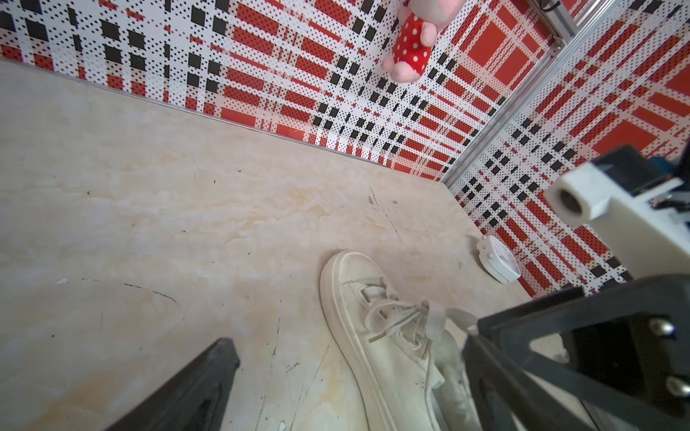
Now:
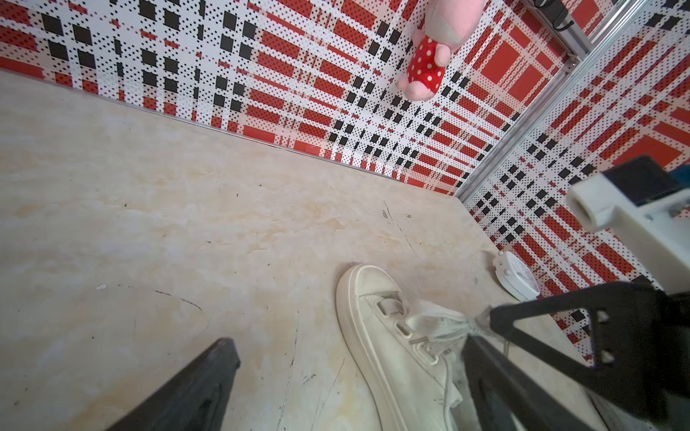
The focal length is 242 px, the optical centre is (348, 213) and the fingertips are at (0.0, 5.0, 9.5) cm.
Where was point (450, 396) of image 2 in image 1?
[431, 379]
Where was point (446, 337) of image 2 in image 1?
[428, 321]
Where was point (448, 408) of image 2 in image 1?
[430, 390]
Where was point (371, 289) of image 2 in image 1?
[355, 276]
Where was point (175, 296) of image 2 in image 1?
[146, 289]
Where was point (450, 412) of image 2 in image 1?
[432, 394]
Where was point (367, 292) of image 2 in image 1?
[351, 279]
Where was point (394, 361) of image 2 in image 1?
[377, 347]
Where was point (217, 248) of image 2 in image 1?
[192, 237]
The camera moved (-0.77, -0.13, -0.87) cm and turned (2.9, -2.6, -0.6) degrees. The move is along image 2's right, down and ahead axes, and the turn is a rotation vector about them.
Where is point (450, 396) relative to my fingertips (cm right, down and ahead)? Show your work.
Same point in image 1: (431, 379)
Lens distortion: small
Corrected for the turn = (431, 379) rotated by (-2.9, 2.6, 0.6) degrees = (445, 402)
Disparity in y = 402 − 396 = 6 px, too small to triangulate
Estimated depth ≈ 20.9 cm
Right of the camera ≈ 8.8 cm
Down from the camera ≈ 14.9 cm
Offset = (right, down, depth) − fingertips = (8.8, 14.9, 20.9) − (0.0, 5.0, 9.5) = (8.8, 9.9, 11.4) cm
If I closed now, would that point be between the fingertips? no
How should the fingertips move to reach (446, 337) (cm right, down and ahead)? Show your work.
Same point in image 1: (428, 321)
Lens distortion: small
Corrected for the turn = (428, 321) rotated by (-2.9, 2.6, 0.6) degrees = (441, 339)
Disparity in x = 441 − 446 = -5 px, too small to triangulate
Estimated depth ≈ 22.6 cm
Right of the camera ≈ 9.1 cm
Down from the camera ≈ 10.8 cm
Offset = (right, down, depth) − fingertips = (9.1, 10.8, 22.6) − (0.0, 5.0, 9.5) = (9.1, 5.8, 13.1) cm
If I closed now, would that point be between the fingertips? no
